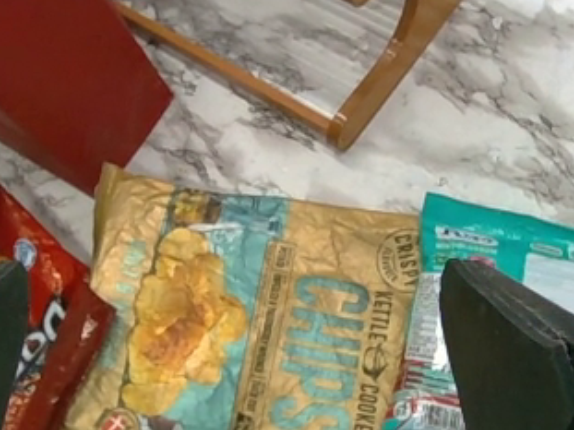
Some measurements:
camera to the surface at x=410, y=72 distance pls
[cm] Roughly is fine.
59 cm.
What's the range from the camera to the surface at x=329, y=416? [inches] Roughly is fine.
20 in.
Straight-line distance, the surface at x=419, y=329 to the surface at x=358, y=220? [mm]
96 mm.
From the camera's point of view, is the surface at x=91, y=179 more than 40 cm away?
Yes.
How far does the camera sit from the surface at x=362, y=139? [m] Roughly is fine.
0.58 m.
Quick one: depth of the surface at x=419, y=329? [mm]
482 mm.
